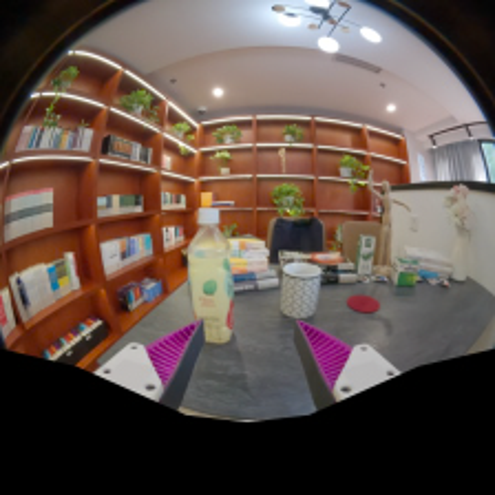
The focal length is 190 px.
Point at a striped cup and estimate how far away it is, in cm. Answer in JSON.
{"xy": [301, 288], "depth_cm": 34.9}
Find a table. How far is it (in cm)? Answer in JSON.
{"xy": [244, 365], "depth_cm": 23.9}
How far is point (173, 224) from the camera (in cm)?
252.8
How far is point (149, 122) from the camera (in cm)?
133.5
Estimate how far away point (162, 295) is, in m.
1.893
